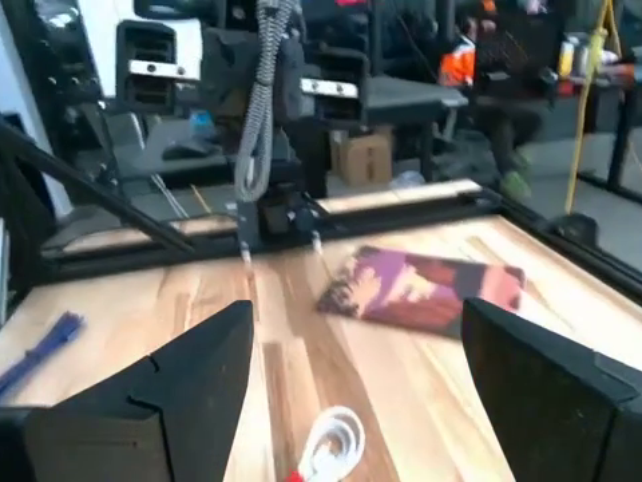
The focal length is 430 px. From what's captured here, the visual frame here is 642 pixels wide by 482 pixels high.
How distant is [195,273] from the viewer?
0.61 metres

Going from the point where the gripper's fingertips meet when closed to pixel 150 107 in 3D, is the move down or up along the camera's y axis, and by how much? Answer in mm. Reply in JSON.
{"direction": "up", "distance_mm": 111}

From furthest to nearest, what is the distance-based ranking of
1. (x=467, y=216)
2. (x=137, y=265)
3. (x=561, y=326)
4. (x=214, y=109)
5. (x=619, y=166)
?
(x=619, y=166)
(x=467, y=216)
(x=137, y=265)
(x=561, y=326)
(x=214, y=109)

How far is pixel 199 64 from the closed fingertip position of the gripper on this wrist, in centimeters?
25.8

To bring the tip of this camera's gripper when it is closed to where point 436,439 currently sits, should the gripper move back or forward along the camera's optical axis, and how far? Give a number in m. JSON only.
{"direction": "forward", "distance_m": 0.226}

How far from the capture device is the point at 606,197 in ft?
9.46

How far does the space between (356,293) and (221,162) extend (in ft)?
1.83

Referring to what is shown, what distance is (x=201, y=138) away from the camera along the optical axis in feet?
3.42

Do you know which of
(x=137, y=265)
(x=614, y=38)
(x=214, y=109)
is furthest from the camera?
(x=614, y=38)

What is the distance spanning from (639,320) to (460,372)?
0.673 ft

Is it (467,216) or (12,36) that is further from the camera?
(12,36)

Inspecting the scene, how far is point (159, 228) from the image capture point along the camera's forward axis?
630mm

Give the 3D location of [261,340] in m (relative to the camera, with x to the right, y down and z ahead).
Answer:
(-0.064, 0.107, 0.466)

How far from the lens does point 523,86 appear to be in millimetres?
2177

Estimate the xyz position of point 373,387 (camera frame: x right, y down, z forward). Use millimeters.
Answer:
(48, 132, 392)

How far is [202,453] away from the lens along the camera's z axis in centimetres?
7.2

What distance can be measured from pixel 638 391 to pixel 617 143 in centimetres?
357.0

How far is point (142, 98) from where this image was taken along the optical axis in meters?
0.30

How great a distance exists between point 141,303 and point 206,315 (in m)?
0.10

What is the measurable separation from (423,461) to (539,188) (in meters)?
3.23

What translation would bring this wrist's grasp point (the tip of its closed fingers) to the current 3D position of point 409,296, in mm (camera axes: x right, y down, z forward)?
(94, 47, 401)

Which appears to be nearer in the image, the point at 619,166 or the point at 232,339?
the point at 232,339

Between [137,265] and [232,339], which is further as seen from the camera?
[137,265]

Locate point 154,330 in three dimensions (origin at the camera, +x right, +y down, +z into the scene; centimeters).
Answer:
(-19.2, 10.3, 50.0)

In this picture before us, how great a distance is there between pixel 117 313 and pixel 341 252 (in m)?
0.31

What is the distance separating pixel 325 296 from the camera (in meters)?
0.53

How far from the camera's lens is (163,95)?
11.77 inches
